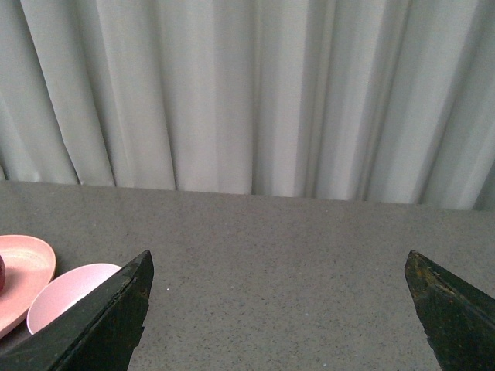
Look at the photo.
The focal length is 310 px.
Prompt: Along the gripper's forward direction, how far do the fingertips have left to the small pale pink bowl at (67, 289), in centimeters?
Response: 22.2 cm

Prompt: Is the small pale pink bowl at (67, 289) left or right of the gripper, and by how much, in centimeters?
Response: Left 26.0 cm

